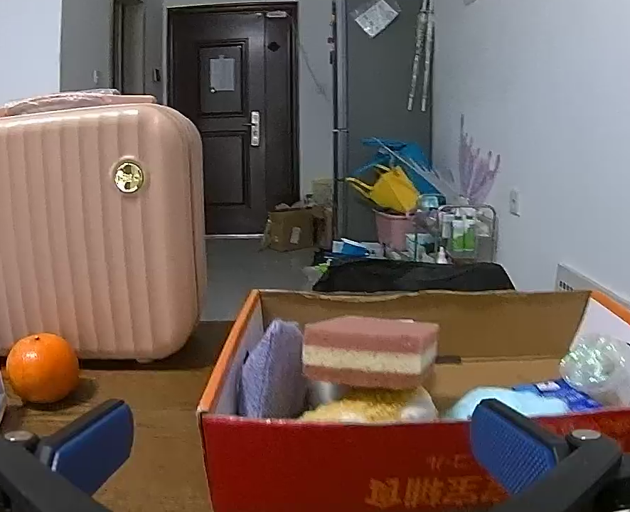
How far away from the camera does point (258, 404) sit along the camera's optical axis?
1.014 ft

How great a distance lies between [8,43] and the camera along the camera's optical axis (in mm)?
2263

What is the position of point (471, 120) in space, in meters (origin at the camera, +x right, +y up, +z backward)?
(0.704, 0.613, -2.281)

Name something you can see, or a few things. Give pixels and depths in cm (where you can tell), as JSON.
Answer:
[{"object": "pink suitcase", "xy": [51, 232], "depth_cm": 42.2}, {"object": "purple cloth", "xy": [270, 377], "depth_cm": 30.7}, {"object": "light blue pack", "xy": [528, 397], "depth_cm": 33.2}, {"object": "red cardboard box", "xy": [342, 473], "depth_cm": 25.9}, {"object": "clear crumpled bag", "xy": [602, 367]}, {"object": "pink-and-cream layered sponge", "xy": [369, 353], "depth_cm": 29.3}]

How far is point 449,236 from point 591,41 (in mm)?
935

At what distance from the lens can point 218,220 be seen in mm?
4783

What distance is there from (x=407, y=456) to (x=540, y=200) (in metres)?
1.563

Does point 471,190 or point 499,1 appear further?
point 471,190

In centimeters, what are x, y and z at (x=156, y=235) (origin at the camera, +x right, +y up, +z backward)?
(-13.2, 1.8, -43.2)

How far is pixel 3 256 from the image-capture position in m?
0.423

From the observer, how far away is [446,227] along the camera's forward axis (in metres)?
1.969

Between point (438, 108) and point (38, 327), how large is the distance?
2.692 meters

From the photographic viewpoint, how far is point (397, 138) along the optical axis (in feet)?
9.717

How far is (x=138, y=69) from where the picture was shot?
3.693 metres

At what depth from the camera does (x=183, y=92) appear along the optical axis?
14.716 ft

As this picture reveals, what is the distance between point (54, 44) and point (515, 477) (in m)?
2.808

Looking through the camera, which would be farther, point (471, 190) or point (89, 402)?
point (471, 190)
